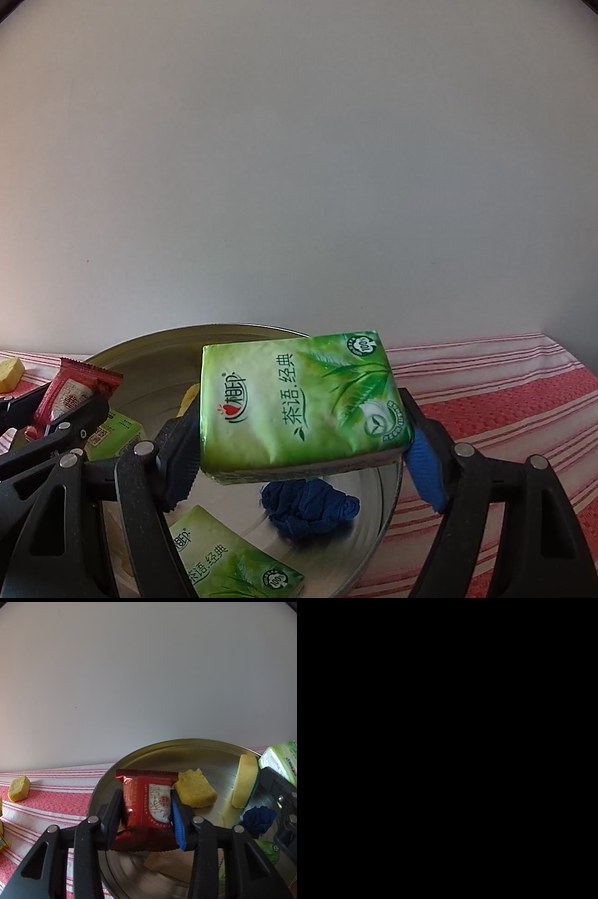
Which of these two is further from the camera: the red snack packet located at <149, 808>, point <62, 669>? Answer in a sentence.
Depth comparison of the red snack packet located at <149, 808> and point <62, 669>: the farther is point <62, 669>.
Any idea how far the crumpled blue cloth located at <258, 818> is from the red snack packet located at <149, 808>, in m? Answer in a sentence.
In the real scene, the crumpled blue cloth located at <258, 818> and the red snack packet located at <149, 808> are separated by 0.144 m, point to point.
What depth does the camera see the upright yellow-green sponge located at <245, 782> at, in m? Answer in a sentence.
The upright yellow-green sponge located at <245, 782> lies at roughly 0.144 m from the camera.
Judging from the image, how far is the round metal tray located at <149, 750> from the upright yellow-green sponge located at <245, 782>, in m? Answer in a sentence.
The direct distance between the round metal tray located at <149, 750> and the upright yellow-green sponge located at <245, 782> works out to 0.146 m.
